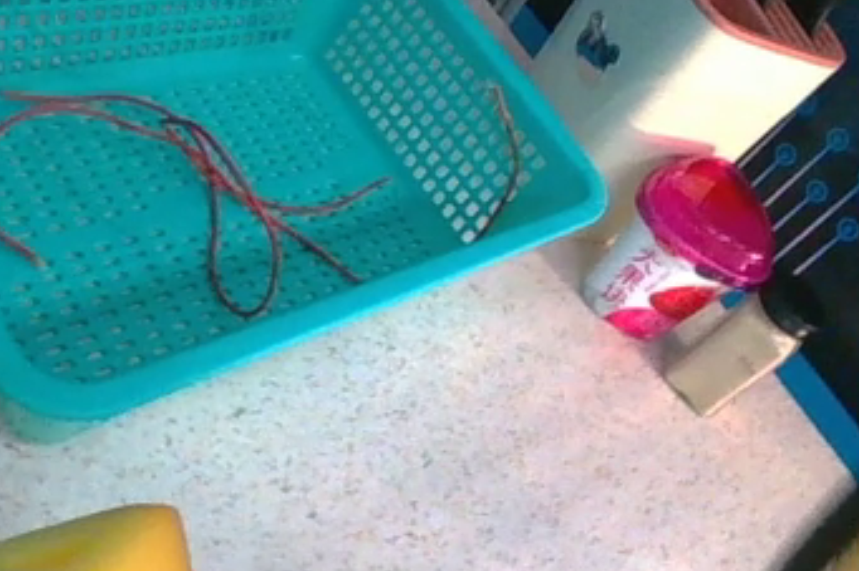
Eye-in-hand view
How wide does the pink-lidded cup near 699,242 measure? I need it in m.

Around 0.126 m across.

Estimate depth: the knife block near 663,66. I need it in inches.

Roughly 23.0 in from the viewpoint.

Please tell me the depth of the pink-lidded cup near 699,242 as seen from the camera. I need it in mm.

Depth: 586 mm.

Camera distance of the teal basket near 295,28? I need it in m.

Maybe 0.649 m.

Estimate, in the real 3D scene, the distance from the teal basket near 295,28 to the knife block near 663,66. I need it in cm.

That's roughly 24.3 cm.

